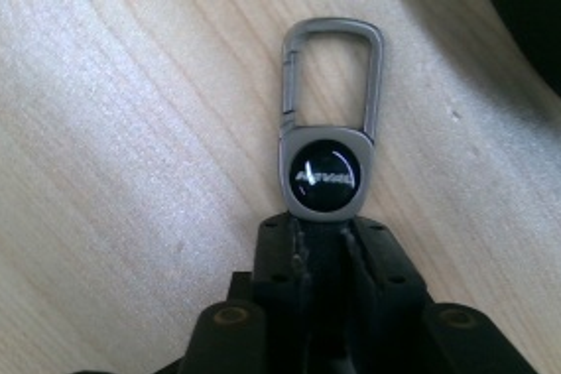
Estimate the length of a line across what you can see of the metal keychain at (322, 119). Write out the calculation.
True size ~ 2.1 cm
Edges: (282, 117), (375, 122)
Apparent size = sqrt((375 - 282)**2 + (122 - 117)**2) = 93 px
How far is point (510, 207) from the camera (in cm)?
10.3
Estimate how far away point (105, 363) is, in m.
0.12
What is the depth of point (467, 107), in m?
0.10
